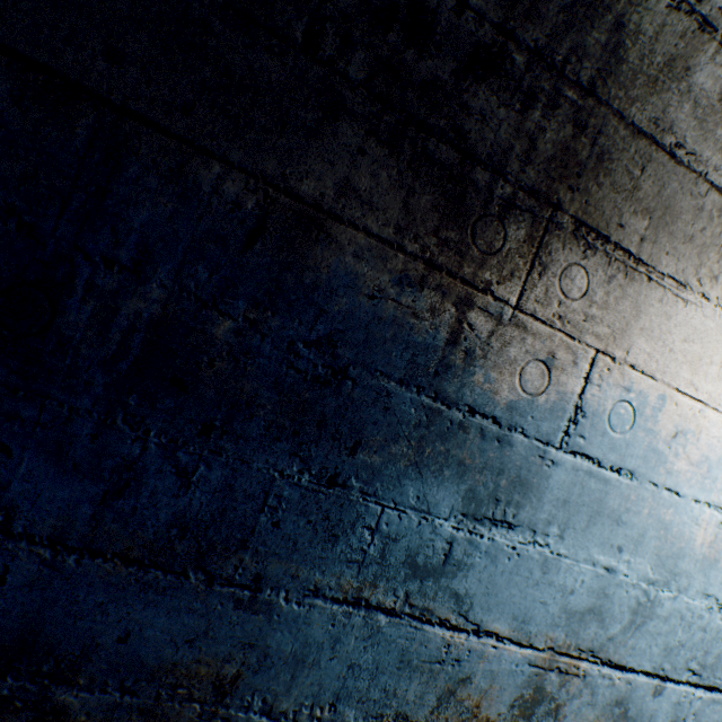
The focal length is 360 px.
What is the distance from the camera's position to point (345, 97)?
925 mm

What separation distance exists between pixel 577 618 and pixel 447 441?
81cm

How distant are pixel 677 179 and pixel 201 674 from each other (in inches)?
80.0

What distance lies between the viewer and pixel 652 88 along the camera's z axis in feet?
3.61

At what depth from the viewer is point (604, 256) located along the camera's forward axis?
115 cm

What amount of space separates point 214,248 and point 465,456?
890mm

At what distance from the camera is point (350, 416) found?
38.7 inches

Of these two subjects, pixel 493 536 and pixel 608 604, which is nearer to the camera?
pixel 493 536

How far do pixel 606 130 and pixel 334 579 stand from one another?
1.55m

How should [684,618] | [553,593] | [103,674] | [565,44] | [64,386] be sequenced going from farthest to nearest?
[684,618], [553,593], [565,44], [103,674], [64,386]

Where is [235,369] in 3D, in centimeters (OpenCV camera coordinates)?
(-32, 2, 90)

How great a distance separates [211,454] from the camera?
0.90 m

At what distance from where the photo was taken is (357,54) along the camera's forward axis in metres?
0.92

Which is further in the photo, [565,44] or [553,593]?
[553,593]

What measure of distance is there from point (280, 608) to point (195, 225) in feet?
3.33

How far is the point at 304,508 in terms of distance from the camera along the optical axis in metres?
0.97

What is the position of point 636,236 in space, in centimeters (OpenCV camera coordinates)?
(90, -40, 117)

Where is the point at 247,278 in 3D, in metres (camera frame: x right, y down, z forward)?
(-0.28, -0.21, 0.90)

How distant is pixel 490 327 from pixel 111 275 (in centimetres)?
99

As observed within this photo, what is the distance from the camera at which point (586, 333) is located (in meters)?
1.15

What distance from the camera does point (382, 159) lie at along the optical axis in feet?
3.14

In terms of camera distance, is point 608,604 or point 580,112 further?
point 608,604

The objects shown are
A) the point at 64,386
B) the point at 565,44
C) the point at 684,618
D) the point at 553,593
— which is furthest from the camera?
the point at 684,618
